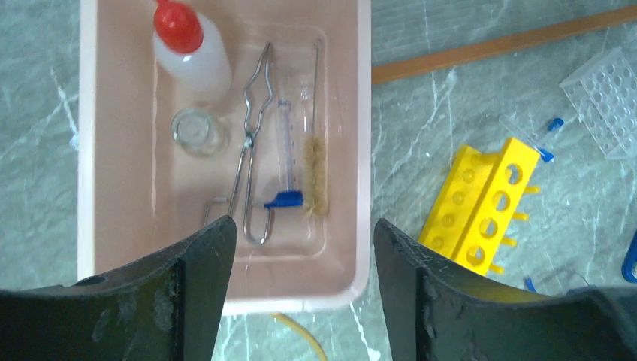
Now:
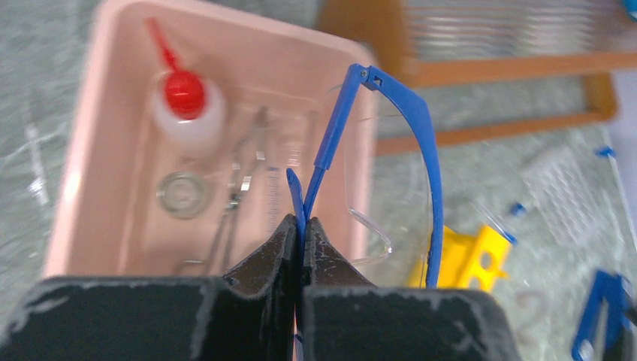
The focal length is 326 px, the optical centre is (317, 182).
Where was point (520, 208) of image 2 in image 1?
[559, 124]
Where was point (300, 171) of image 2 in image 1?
[311, 104]
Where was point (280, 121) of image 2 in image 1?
[287, 56]
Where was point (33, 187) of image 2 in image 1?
[73, 142]
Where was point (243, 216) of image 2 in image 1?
[260, 153]
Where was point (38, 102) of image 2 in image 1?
[62, 65]
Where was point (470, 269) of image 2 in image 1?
[494, 184]
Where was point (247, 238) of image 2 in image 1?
[268, 174]
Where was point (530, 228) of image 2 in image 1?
[572, 143]
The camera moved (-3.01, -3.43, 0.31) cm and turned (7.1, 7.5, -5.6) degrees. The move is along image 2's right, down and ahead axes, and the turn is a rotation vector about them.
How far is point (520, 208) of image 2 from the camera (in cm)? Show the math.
In image 1: (559, 124)
Lens distortion: small
With the camera's turn undone = (559, 124) rotated by (-7.1, -7.5, 5.6) degrees = (499, 188)
Disparity in x = 499 - 520 = -21 px
Pixels from centre = 499 - 317 = 182 px
Depth = (focal length * move right - pixels from centre * move ahead) / disparity = (326 * (-3.01) - 182 * 0.31) / (-21) = (-981.26 - 56.42) / (-21) = -1037.68 / (-21) = 49.4 cm
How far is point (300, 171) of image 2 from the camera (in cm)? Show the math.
In image 1: (311, 104)
Lens distortion: small
With the camera's turn undone = (311, 104) rotated by (-7.1, -7.5, 5.6) degrees = (274, 143)
Disparity in y = 143 - 171 = -28 px
Pixels from centre = 143 - 182 = -39 px
Depth = (focal length * move down - pixels from centre * move ahead) / disparity = (326 * (-3.43) - (-39) * 0.31) / (-28) = (-1118.18 - (-12.09)) / (-28) = -1106.09 / (-28) = 39.5 cm
